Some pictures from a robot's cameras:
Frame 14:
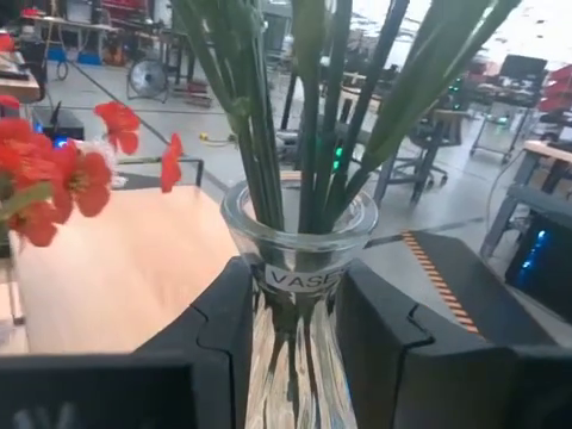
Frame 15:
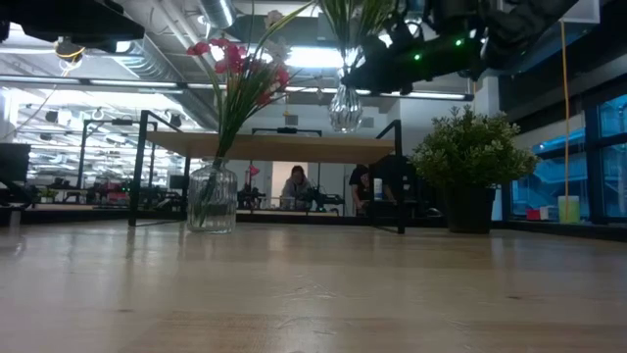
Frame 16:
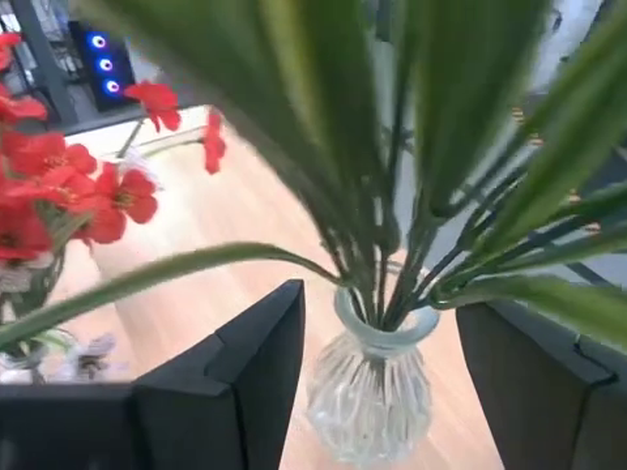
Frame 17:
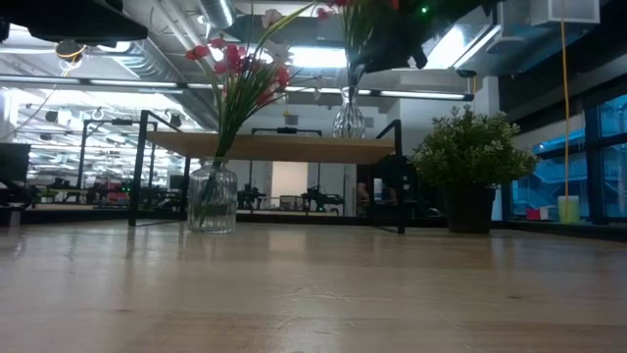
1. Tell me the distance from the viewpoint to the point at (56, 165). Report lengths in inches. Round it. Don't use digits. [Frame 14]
Six inches
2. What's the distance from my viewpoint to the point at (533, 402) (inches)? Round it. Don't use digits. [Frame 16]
Three inches
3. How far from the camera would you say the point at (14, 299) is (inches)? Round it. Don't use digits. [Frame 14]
Nine inches
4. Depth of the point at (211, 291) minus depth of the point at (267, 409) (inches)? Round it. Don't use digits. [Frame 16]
Eight inches
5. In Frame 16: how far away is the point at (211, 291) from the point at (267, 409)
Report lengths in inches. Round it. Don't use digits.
Eight inches
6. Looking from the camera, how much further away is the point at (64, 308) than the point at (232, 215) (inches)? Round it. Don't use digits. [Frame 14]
Five inches
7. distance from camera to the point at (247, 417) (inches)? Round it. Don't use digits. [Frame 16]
Three inches
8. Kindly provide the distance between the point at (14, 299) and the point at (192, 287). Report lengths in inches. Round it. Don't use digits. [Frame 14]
Four inches
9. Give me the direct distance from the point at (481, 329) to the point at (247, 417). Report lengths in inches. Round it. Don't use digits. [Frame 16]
Two inches
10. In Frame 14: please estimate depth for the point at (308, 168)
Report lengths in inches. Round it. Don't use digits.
Three inches
